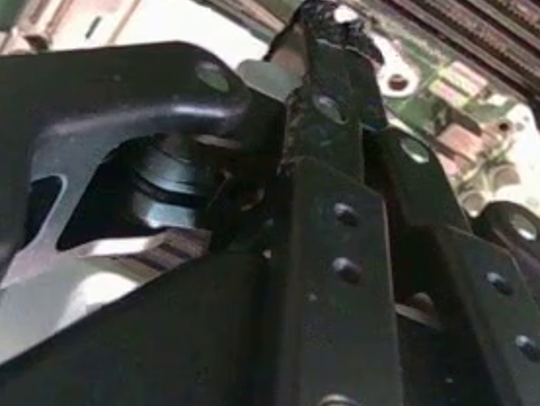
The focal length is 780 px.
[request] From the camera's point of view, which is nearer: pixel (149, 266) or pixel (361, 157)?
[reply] Closer: pixel (361, 157)
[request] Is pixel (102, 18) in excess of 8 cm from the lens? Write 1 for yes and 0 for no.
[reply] 1
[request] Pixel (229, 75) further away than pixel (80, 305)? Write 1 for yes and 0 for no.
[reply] 0
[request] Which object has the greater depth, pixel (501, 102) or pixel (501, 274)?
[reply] Pixel (501, 102) is further away.
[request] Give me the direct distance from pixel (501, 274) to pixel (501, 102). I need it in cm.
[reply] Somewhere around 11.5 cm.
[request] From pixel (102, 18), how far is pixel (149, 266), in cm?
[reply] ~9.3 cm
